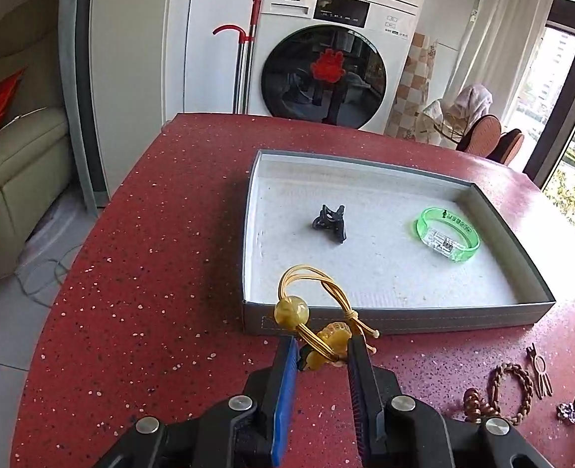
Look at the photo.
How much depth separates point (x=550, y=387) from point (x=492, y=211)?
A) 15cm
B) 36cm
C) 23cm
D) 54cm
Answer:
A
Is point (x=326, y=139) more remote from the camera than point (x=267, y=387)?
A) No
B) Yes
Answer:
B
Could you estimate how far point (x=431, y=49) is from the camera?
A) 55cm
B) 106cm
Answer:
B
Which is further into the scene, point (x=84, y=207) or point (x=121, y=219)?
A) point (x=84, y=207)
B) point (x=121, y=219)
Answer:
A
Now find how far point (x=550, y=387) is from point (x=326, y=139).
A) 45cm
B) 143cm
C) 80cm
D) 257cm
Answer:
A
what is distance between point (x=492, y=211) and point (x=84, y=207)
A) 136cm
B) 243cm
Answer:
A
